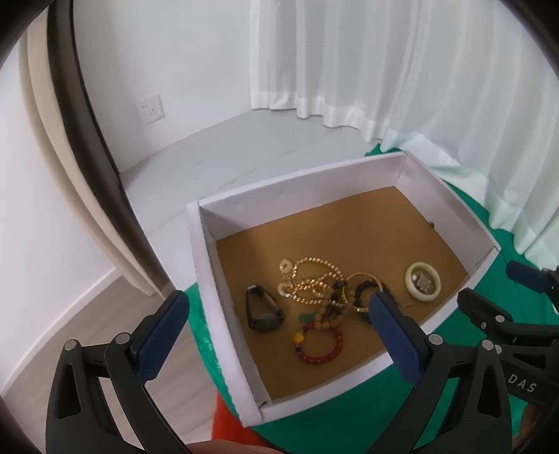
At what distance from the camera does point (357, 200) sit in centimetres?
43.7

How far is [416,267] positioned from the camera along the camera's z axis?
1.065 ft

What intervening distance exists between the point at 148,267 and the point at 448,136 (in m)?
1.075

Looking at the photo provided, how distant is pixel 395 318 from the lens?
0.077m

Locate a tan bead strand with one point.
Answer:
(327,316)

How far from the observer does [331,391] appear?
152 millimetres

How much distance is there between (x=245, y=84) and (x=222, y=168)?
468 mm

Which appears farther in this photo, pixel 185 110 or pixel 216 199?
pixel 185 110

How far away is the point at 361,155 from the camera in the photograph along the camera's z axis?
1.919ft

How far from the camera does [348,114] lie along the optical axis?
657mm

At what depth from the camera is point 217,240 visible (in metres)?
0.379

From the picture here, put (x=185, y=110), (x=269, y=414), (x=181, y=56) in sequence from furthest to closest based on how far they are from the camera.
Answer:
(x=185, y=110), (x=181, y=56), (x=269, y=414)

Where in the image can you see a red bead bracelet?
[320,344]

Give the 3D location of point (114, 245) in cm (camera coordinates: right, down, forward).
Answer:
(-56.1, 5.4, 57.9)

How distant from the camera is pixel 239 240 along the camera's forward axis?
379mm

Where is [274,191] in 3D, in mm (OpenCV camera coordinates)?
(-7, -63, 353)

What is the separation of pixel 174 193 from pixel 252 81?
59.8cm

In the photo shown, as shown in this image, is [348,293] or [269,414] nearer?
[269,414]

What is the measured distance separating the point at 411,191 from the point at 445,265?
7.27 inches
